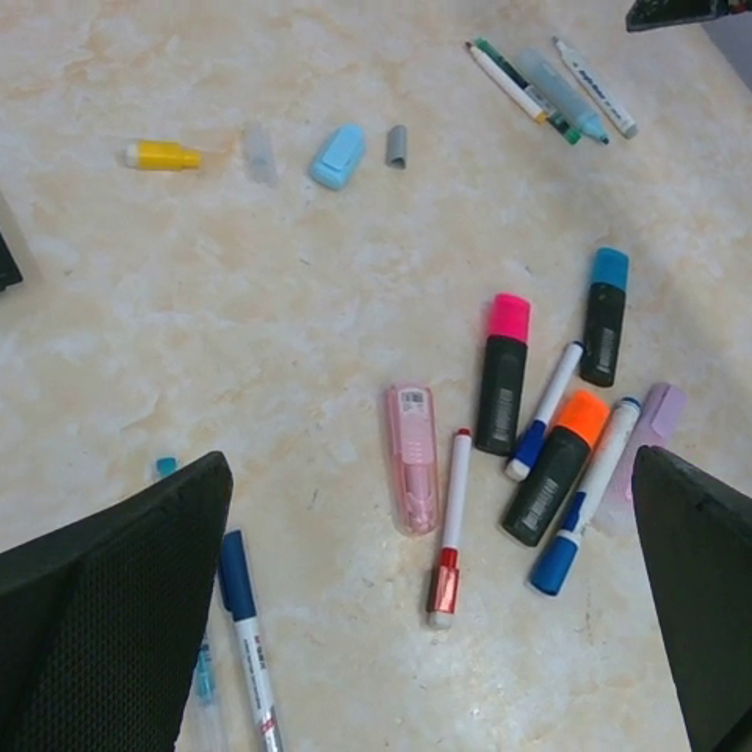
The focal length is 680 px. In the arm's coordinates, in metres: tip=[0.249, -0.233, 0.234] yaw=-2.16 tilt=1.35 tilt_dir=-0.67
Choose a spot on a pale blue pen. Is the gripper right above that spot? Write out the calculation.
Pale blue pen: at (206, 708)
Going straight down, the gripper lands at: (284, 602)
Error right in the picture ≈ -0.030 m
Error up in the picture ≈ -0.048 m
Picture right, in the arm's axes = (cos(yaw), sin(yaw)) = (cos(-2.16), sin(-2.16)) = (-0.556, -0.831)
Picture up, in the arm's axes = (-sin(yaw), cos(yaw)) = (0.831, -0.556)
Move = error right × picture right + error up × picture up = -0.030 × (-0.556, -0.831) + (-0.048) × (0.831, -0.556) = (-0.023, 0.052) m
New position = tip + move = (0.249, -0.233) + (-0.023, 0.052) = (0.226, -0.181) m
Length of the move = √((-0.023)² + 0.052²) = 0.057 m
Lined up (within 0.02 m)? 0.057 ≥ 0.02, so no
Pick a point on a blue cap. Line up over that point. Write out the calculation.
Blue cap: at (611, 259)
Going straight down, the gripper lands at: (284, 602)
Error right in the picture ≈ 0.204 m
Error up in the picture ≈ 0.244 m
Picture right, in the arm's axes = (cos(yaw), sin(yaw)) = (cos(-2.16), sin(-2.16)) = (-0.556, -0.831)
Picture up, in the arm's axes = (-sin(yaw), cos(yaw)) = (0.831, -0.556)
Move = error right × picture right + error up × picture up = 0.204 × (-0.556, -0.831) + 0.244 × (0.831, -0.556) = (0.089, -0.305) m
New position = tip + move = (0.249, -0.233) + (0.089, -0.305) = (0.338, -0.538) m
Length of the move = √(0.089² + (-0.305)²) = 0.318 m
Already lined up (within 0.02 m)? 0.318 ≥ 0.02, so no
